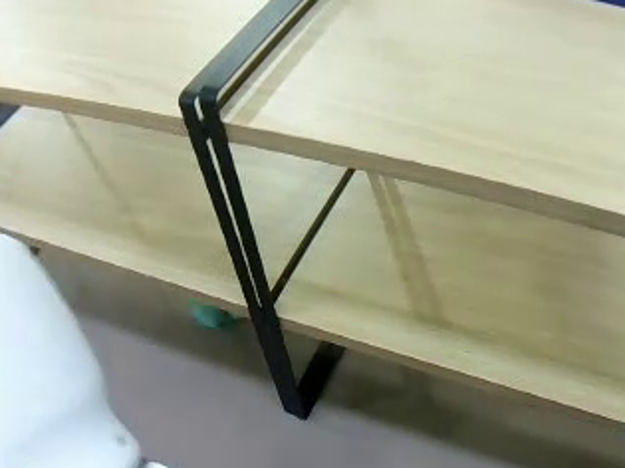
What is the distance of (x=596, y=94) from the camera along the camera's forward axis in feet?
1.24

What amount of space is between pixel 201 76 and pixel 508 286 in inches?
10.70

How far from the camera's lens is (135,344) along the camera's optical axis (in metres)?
0.73

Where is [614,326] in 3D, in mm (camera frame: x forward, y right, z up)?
(479, 217, -63)

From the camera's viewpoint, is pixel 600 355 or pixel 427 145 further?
pixel 600 355

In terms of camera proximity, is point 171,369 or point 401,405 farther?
point 171,369

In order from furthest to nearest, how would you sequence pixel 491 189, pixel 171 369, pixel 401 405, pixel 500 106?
pixel 171 369
pixel 401 405
pixel 500 106
pixel 491 189

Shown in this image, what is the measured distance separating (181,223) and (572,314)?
32.8 cm

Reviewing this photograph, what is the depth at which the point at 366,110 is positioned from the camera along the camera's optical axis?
38.4 centimetres

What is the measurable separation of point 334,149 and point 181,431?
385 mm

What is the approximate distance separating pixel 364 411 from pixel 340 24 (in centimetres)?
35.6

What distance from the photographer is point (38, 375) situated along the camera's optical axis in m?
0.27

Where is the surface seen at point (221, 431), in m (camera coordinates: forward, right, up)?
(0.646, -0.087, -0.183)

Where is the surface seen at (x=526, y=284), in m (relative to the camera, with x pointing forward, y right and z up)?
(0.515, 0.159, -0.036)

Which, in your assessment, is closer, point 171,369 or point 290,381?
point 290,381

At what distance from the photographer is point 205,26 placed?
471 millimetres

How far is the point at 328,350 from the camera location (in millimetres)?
690

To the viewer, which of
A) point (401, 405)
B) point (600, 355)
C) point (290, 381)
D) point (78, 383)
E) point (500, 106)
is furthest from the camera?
point (401, 405)

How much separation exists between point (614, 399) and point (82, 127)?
1.878 feet

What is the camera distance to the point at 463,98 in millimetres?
383

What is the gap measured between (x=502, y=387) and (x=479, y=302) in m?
0.07

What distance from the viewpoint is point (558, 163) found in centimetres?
34.2

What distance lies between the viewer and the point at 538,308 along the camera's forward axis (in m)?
0.50
